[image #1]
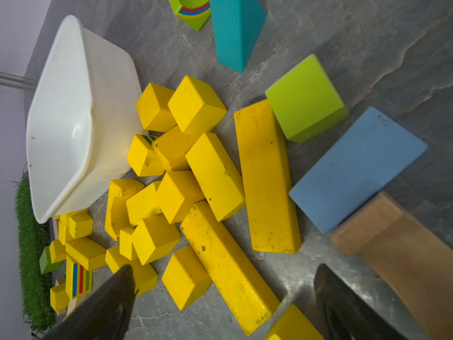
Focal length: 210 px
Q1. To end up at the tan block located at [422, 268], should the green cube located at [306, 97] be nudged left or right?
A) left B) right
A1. B

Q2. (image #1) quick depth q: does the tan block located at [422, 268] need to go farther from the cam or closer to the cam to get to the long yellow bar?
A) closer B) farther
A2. B

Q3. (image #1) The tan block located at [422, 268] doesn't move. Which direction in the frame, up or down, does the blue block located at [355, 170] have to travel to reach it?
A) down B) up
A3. A

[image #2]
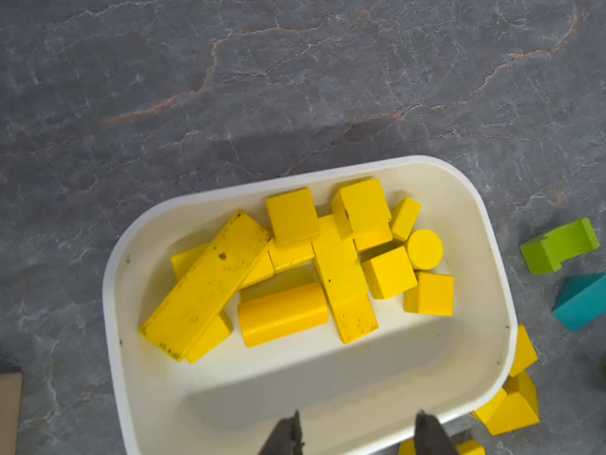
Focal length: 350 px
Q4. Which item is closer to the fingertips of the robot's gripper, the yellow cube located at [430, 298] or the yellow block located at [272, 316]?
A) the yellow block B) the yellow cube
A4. A

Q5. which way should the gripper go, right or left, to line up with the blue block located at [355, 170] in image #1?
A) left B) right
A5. B

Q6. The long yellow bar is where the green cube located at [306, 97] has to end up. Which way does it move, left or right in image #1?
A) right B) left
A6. B

